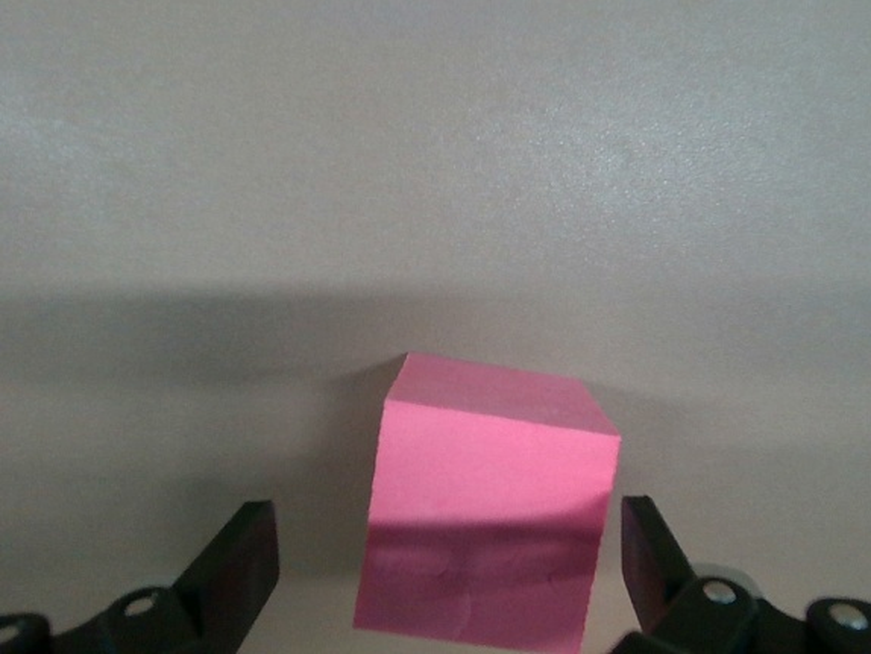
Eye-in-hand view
Estimate the distance from the fingertips to the pink block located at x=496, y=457.
A: 0.020 m B: 0.119 m C: 0.036 m D: 0.066 m
C
